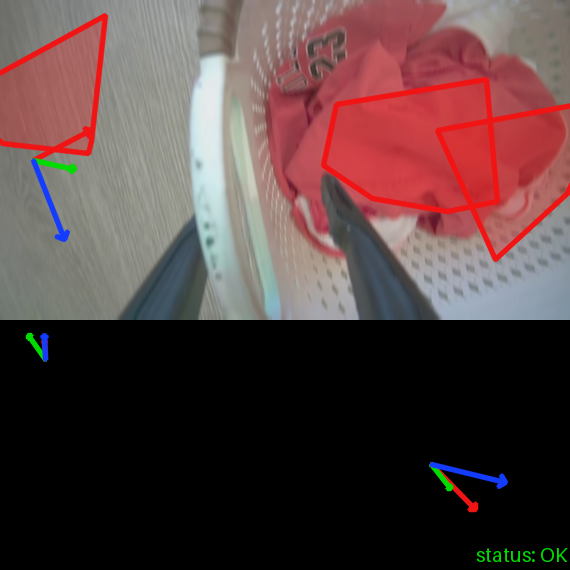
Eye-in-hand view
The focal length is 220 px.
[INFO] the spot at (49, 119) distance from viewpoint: 20.1 centimetres
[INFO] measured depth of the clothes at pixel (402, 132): 14.6 centimetres
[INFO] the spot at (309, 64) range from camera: 16.2 centimetres
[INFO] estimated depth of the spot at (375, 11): 14.1 centimetres
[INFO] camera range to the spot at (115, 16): 19.0 centimetres
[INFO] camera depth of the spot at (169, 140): 21.6 centimetres
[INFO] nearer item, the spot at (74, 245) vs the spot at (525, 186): the spot at (525, 186)
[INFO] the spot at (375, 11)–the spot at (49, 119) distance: 30.2 centimetres
